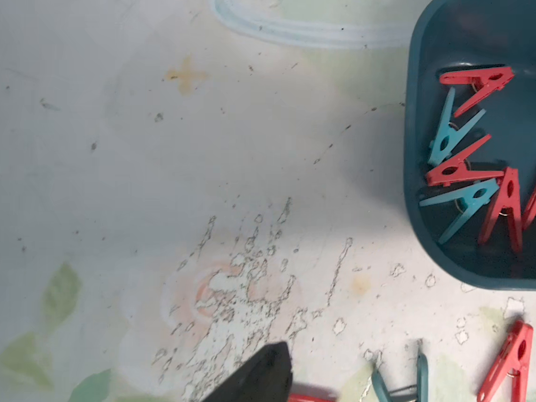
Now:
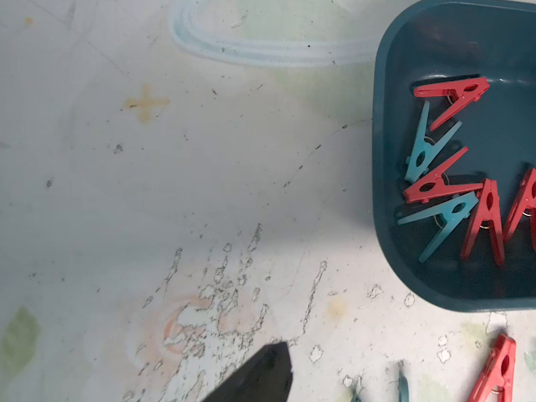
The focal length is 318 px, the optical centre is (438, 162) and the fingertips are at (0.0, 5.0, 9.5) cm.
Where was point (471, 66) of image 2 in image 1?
[496, 56]
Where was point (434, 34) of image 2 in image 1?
[465, 22]
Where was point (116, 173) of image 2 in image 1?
[156, 140]
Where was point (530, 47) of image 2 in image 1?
out of view
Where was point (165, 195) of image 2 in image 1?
[201, 165]
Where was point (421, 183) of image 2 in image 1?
[443, 166]
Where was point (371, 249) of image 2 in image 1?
[396, 228]
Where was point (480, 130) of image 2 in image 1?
[503, 119]
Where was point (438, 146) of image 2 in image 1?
[461, 132]
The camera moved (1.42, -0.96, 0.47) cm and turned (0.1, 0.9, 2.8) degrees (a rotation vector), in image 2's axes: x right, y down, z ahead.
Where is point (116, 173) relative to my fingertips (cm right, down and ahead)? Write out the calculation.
Same point in image 1: (156, 140)
Lens distortion: small
Corrected for the turn = (156, 140) rotated by (-0.1, -0.9, -2.8) degrees = (146, 154)
Parallax in x = 146 − 116 = 30 px
Pixels from centre = 146 − 438 = -292 px
Depth = (focal length × move right − pixels from centre × move ahead) / parallax = (318 × 1.42 − (-292) × 0.47) / 30 = (451.56 − (-137.24)) / 30 = 588.8 / 30 = 19.6 cm
Right of the camera ≈ -19.9 cm
Down from the camera ≈ 0.5 cm
Offset = (right, down, depth) − fingertips = (-19.9, 0.5, 19.6) − (0.0, 5.0, 9.5) = (-19.9, -4.5, 10.1) cm
Between the fingers? no
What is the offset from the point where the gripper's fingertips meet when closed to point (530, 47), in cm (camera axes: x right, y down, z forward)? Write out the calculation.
Same point in image 1: out of view, so can't triangulate
Estimated depth ≈ 22.5 cm
Right of the camera ≈ 6.5 cm
Down from the camera ≈ -7.6 cm
Offset = (right, down, depth) − fingertips = (6.5, -7.6, 22.5) − (0.0, 5.0, 9.5) = (6.5, -12.6, 13.0) cm
Between the fingers? no
